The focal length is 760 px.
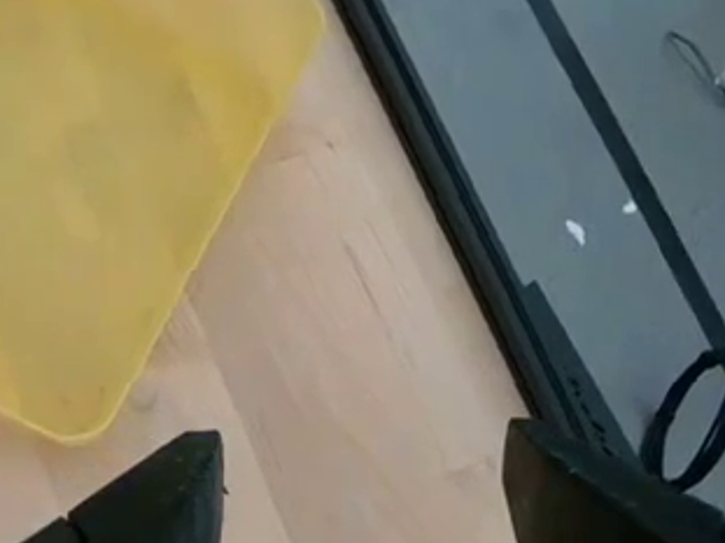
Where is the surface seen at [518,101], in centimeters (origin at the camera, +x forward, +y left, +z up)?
(169.0, -33.0, 36.5)

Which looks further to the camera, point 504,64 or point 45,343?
point 504,64

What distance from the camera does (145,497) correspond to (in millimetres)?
74

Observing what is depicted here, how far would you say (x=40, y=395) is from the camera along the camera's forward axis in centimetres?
33.1

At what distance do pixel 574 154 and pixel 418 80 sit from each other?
131.4 cm

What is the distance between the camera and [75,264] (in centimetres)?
35.9

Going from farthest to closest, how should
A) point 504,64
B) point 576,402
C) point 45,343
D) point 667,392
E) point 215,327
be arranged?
point 504,64 > point 667,392 > point 576,402 > point 215,327 > point 45,343

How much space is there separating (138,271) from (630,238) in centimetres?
146.3

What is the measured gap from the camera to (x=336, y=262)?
41.6 cm

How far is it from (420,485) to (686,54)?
6.082ft

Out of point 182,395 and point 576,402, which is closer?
point 182,395

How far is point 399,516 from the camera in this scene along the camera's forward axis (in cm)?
37.8

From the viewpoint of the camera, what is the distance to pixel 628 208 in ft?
5.559

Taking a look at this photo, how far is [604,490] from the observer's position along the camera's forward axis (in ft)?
0.265

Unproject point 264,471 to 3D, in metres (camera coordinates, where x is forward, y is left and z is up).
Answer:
(0.360, 0.049, -0.098)

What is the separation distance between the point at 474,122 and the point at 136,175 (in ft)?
4.284

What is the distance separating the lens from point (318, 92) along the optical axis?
451 mm

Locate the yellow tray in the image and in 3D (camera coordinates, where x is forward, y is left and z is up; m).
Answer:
(10,157), at (0.366, 0.177, 0.058)
